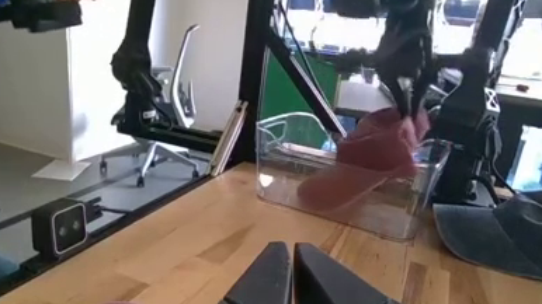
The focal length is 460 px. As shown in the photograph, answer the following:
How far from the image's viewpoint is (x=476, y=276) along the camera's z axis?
0.505 metres

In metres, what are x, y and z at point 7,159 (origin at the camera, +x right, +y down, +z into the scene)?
(-1.850, 0.048, 3.122)

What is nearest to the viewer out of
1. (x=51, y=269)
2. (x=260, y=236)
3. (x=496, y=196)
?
(x=51, y=269)

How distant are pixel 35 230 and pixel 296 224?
306 mm

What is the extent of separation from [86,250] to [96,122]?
9.374 feet

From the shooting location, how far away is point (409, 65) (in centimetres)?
54.7

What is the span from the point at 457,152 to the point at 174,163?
9.594ft

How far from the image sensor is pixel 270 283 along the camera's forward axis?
0.079 metres

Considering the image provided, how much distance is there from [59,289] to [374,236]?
0.370 meters

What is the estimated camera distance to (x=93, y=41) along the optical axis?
291.8 cm

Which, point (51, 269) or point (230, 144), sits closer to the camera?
point (51, 269)

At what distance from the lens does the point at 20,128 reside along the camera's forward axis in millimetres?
3145

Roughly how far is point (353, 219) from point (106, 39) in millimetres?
2809

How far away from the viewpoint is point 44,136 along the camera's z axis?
3086 mm

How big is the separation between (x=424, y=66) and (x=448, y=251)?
22.7cm

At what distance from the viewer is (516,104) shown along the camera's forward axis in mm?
1523

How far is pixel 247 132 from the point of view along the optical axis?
0.816 meters

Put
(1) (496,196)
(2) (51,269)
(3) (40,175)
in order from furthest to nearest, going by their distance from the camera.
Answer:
(3) (40,175) > (1) (496,196) > (2) (51,269)

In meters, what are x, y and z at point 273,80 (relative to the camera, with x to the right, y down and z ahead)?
(0.003, -0.127, 0.827)

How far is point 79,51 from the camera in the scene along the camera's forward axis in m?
2.851

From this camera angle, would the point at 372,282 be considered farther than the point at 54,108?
No

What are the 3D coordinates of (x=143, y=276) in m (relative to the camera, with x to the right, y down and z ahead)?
(-0.121, 0.119, 0.424)

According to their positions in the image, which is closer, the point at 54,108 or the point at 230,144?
the point at 230,144
